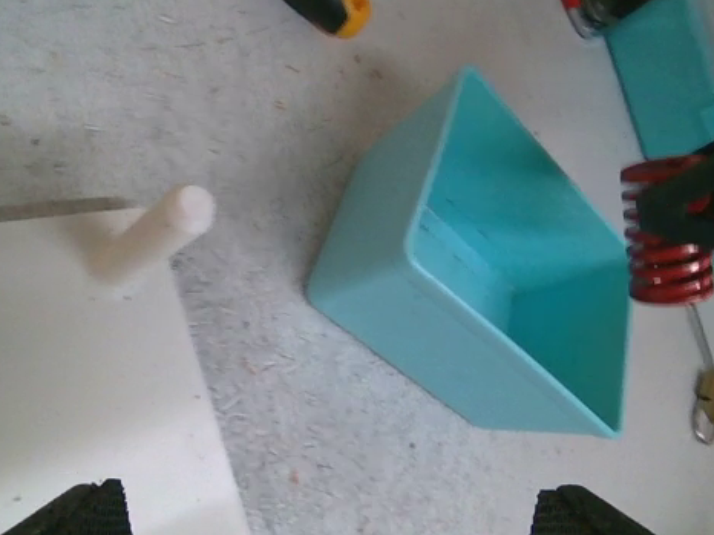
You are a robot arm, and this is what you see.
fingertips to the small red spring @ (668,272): 168 mm
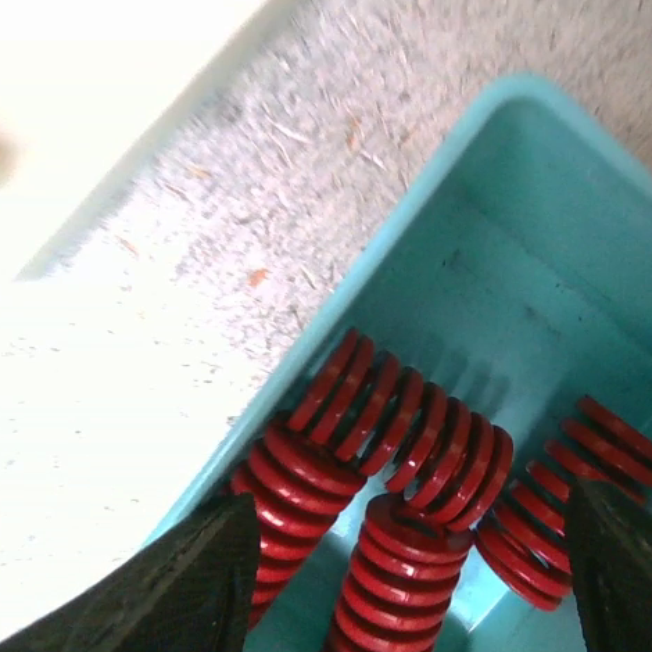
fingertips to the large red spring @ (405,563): 42 mm
